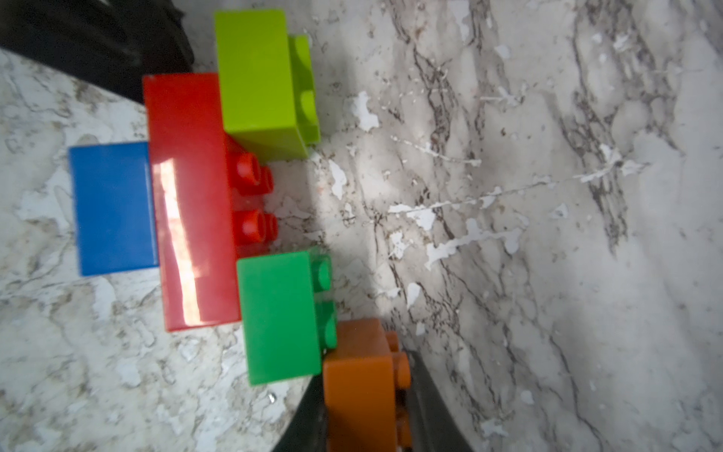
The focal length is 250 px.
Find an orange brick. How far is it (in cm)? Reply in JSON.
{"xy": [360, 387], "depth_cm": 7.1}
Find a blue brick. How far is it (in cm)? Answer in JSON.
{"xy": [114, 207], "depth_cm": 7.0}
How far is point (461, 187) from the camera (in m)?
0.107
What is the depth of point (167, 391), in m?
0.093
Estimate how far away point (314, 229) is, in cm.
10.0
